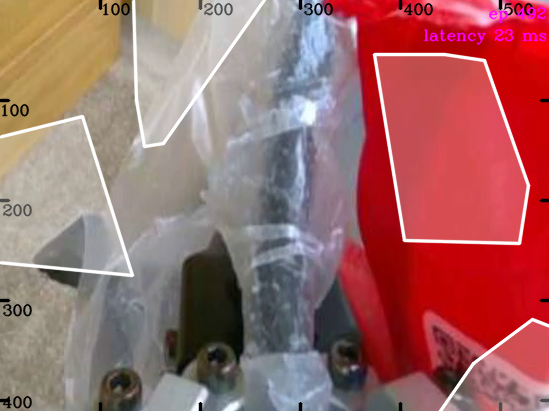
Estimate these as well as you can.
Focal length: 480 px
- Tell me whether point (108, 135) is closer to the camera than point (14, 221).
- nope
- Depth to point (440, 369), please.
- about 10.5 cm
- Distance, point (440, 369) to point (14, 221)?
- about 43.7 cm
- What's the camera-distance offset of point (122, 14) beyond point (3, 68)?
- about 23.0 cm
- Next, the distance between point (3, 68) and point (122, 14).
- about 25.5 cm
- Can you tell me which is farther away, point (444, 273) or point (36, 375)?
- point (36, 375)
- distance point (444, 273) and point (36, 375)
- about 36.5 cm
